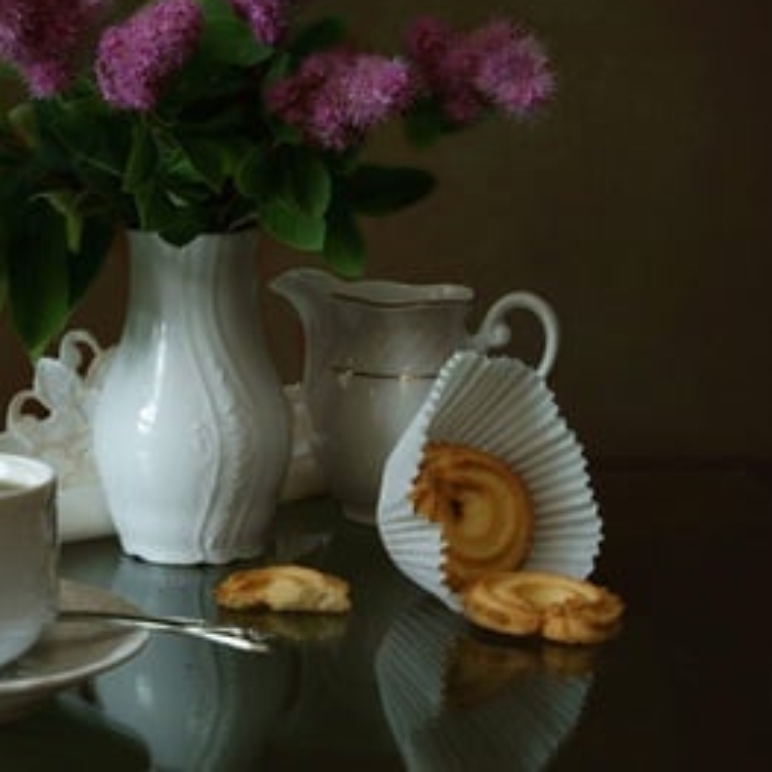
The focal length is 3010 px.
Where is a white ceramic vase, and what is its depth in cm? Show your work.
Position in the image: (192, 406)
Edge pixels: (192, 562), (195, 239)
Size in pixels = √((195 − 192)² + (562 − 239)²) = 323 px
Physical size ≈ 12.7 cm
Distance = focal length × physical size ÷ size in pixels = 3010 × 12.7 ÷ 323 = 118.3 cm
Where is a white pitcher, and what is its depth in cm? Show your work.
Position in the image: (383, 365)
Edge pixels: (312, 438), (465, 286)
Size in pixels = √((465 − 312)² + (438 − 286)²) = 216 px
Physical size ≈ 9.0 cm
Distance = focal length × physical size ÷ size in pixels = 3010 × 9.0 ÷ 216 = 125.4 cm
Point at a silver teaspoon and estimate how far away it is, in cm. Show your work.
Position in the image: (183, 629)
Edge pixels: (60, 612), (268, 641)
Size in pixels = √((268 − 60)² + (641 − 612)²) = 210 px
Physical size ≈ 7.5 cm
Distance = focal length × physical size ÷ size in pixels = 3010 × 7.5 ÷ 210 = 107.5 cm
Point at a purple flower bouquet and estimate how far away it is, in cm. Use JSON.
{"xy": [101, 118], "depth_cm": 114.2}
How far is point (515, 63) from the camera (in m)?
1.123
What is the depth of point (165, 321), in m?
1.189
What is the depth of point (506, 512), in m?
1.167
